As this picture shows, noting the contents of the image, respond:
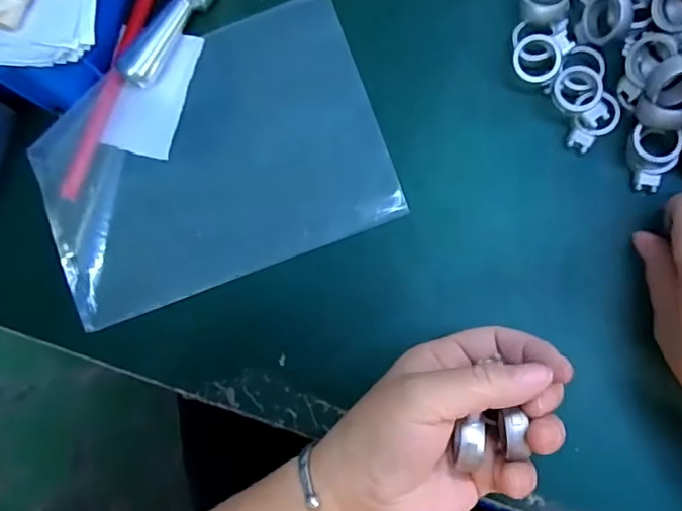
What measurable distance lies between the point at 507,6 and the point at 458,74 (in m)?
0.049

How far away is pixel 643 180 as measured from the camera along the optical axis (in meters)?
0.306

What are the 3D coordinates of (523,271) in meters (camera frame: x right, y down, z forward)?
(0.102, 0.009, 0.314)

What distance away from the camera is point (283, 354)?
1.065 ft

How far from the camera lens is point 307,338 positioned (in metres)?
0.325

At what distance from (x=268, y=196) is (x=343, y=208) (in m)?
0.046

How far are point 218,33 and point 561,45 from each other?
202 millimetres

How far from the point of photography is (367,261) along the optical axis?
1.075 feet

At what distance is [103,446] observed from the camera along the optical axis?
1.177m

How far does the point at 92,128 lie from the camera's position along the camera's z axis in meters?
0.356

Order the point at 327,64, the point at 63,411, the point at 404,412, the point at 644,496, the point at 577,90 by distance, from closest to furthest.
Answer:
1. the point at 404,412
2. the point at 644,496
3. the point at 577,90
4. the point at 327,64
5. the point at 63,411

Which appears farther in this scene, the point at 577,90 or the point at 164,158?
the point at 164,158

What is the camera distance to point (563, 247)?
0.311 meters

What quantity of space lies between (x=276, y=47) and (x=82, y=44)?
0.123m

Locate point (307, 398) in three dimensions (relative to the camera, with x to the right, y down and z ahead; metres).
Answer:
(-0.018, 0.080, 0.319)

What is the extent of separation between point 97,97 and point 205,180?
8.0 centimetres

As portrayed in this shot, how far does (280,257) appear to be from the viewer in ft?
1.113

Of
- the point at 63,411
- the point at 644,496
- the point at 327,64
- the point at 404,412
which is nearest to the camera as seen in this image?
the point at 404,412

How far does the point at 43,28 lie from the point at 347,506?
0.249 metres

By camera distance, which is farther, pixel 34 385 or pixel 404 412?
pixel 34 385

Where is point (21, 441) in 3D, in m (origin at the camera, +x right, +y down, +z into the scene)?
(-0.642, 0.378, 1.180)

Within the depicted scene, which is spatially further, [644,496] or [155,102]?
[155,102]

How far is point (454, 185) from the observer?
0.327 metres
